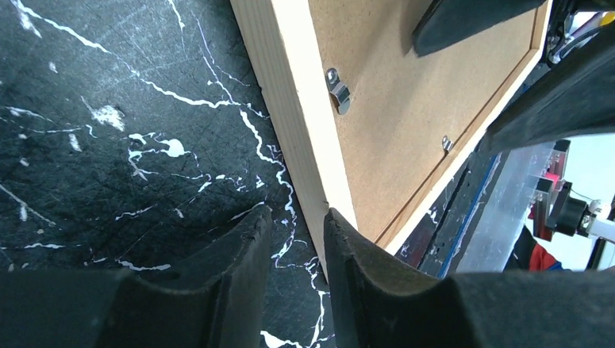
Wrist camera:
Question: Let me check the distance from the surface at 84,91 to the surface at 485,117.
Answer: Approximately 11.4 inches

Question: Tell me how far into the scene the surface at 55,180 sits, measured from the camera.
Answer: Approximately 3.5 inches

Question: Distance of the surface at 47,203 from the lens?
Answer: Approximately 3.5 inches

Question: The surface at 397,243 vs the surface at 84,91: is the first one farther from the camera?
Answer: Yes

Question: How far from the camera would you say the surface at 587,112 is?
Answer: Approximately 4.6 inches

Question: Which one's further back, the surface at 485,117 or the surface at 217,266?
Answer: The surface at 485,117

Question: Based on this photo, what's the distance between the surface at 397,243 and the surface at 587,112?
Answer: Approximately 5.2 inches

